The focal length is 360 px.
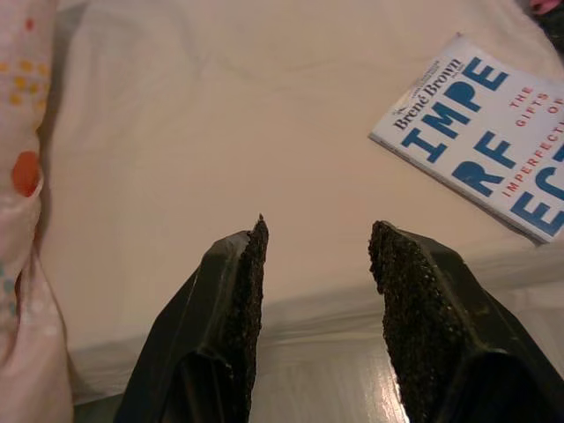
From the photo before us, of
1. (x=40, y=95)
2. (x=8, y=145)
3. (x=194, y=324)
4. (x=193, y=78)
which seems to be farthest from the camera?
(x=193, y=78)

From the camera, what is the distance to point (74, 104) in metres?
0.485

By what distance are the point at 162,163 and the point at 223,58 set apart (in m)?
0.177

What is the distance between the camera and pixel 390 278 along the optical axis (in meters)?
0.095

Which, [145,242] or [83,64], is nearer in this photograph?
[145,242]

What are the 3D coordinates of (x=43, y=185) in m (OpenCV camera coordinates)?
(-0.293, -0.028, 0.432)

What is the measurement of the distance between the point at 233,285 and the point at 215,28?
0.540 metres

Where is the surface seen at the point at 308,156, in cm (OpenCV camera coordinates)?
(2.9, -5.9, 40.9)

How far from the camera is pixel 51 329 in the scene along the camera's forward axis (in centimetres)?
34.8

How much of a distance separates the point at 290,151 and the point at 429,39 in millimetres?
238

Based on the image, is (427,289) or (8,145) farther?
(8,145)

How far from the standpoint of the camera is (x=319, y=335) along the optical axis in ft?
1.457

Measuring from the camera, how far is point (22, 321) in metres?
0.331

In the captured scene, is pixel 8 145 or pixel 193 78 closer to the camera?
pixel 8 145

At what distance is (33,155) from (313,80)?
0.338m

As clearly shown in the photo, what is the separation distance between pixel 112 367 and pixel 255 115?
33.1 cm

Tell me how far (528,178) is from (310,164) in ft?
0.710

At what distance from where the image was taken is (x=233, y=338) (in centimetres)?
6.6

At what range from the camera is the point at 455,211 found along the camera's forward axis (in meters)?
0.359

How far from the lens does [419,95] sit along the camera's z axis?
40.2 cm

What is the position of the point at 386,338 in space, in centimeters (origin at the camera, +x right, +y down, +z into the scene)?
(2.8, 3.6, 9.7)

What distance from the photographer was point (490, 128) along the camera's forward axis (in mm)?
370

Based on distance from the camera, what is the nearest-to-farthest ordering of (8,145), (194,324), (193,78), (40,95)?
(194,324)
(8,145)
(40,95)
(193,78)
